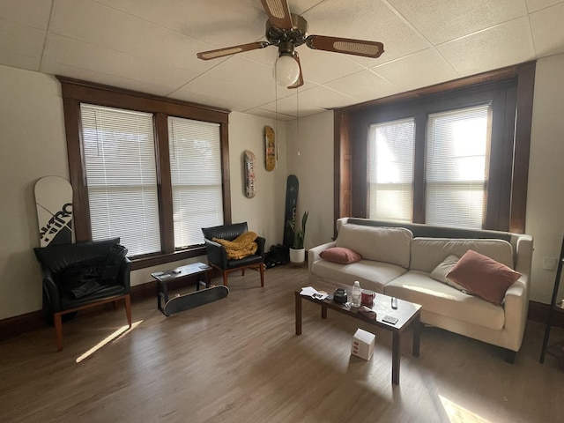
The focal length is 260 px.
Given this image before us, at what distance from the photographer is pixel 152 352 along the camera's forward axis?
7.23ft

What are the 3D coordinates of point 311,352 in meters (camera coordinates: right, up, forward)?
(0.24, -1.17, 2.17)

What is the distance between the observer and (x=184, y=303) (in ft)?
9.70

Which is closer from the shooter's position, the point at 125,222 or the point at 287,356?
the point at 287,356

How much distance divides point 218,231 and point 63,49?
2.44 meters

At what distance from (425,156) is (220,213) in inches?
118

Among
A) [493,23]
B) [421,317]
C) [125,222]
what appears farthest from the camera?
[125,222]

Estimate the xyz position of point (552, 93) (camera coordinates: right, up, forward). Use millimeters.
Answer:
(2494, 1083, 2424)

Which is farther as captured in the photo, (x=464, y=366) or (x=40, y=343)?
(x=40, y=343)

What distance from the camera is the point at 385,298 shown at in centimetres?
225

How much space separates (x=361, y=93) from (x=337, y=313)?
2.65 metres

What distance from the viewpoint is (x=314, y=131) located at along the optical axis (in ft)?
14.4

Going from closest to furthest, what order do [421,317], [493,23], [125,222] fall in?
1. [493,23]
2. [421,317]
3. [125,222]

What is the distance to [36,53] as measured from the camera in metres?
2.18

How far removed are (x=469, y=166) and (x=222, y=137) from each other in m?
3.29

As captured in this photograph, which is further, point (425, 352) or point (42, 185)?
point (42, 185)

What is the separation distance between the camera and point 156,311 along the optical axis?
9.63 feet

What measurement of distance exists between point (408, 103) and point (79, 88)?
3.89 metres

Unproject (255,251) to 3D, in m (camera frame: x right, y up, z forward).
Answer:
(-0.37, -0.55, 3.62)

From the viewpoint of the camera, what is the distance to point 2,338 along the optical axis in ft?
8.05

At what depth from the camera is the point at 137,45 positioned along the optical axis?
2059 millimetres

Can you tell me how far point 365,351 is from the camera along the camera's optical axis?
2.07 meters

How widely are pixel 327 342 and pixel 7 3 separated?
3211 millimetres
